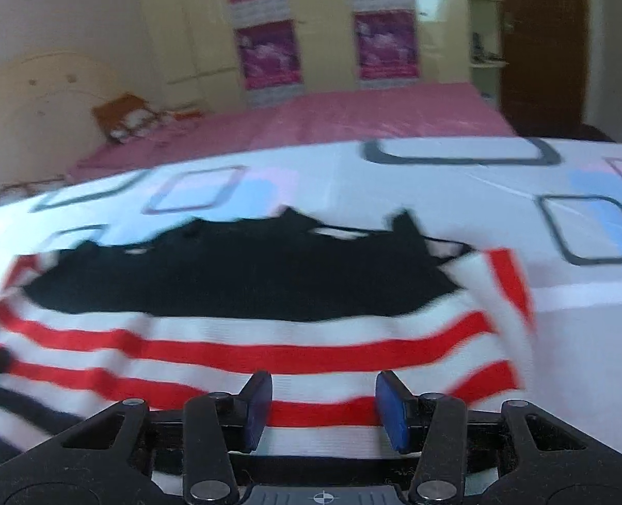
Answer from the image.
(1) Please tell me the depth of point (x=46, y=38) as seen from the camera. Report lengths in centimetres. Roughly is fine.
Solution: 129 cm.
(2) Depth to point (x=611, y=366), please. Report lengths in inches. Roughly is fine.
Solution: 7 in.
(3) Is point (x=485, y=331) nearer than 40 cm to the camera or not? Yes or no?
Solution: Yes.
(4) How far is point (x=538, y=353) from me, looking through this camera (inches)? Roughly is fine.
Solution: 7 in.
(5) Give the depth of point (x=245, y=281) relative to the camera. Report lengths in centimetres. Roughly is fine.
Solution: 26 cm.
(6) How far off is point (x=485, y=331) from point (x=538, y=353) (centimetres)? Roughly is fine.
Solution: 5 cm.
